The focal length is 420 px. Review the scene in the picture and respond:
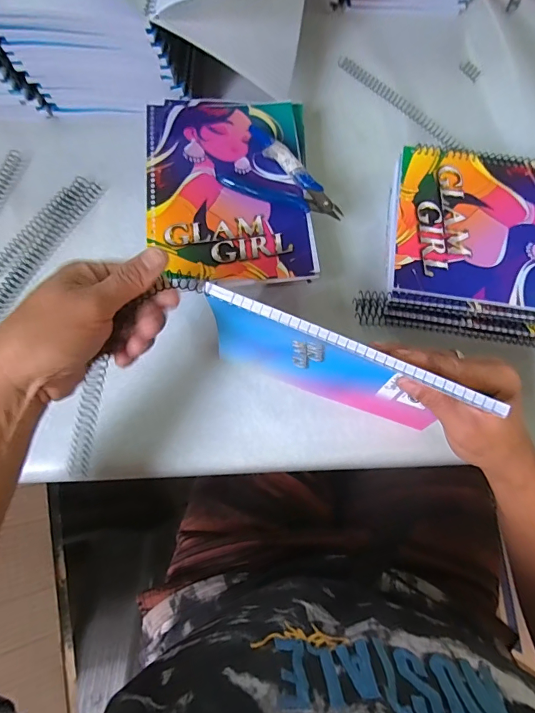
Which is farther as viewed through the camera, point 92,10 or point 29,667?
point 29,667

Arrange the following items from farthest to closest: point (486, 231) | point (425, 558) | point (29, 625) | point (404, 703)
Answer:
point (29, 625) → point (425, 558) → point (486, 231) → point (404, 703)

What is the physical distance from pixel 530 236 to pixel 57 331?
38.7 centimetres

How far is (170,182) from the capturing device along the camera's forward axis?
39.2 cm

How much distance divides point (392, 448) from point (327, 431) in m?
0.062

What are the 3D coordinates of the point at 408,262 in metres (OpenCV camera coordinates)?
(0.121, -0.081, 0.362)

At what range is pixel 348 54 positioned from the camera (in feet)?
1.674

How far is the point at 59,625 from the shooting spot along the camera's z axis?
519mm

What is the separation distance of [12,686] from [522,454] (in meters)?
0.587

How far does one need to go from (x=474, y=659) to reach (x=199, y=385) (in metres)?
0.283

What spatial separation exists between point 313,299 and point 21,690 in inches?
21.57

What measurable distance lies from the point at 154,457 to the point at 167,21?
386 millimetres

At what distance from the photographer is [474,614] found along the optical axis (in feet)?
1.395

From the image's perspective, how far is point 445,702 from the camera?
222 millimetres

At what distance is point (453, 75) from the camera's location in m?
0.506

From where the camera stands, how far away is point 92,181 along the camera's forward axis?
17.69 inches

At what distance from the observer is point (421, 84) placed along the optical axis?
504 mm

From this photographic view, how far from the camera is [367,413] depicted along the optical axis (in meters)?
0.385

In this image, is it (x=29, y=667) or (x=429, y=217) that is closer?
(x=429, y=217)

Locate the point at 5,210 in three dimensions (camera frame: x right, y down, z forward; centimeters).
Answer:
(-27.2, -15.2, 43.8)

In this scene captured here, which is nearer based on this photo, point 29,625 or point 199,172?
point 199,172

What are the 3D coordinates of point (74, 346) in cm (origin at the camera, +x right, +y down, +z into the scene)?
(-10.8, -0.5, 23.7)

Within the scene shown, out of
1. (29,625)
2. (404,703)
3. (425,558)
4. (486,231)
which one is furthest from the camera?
(29,625)
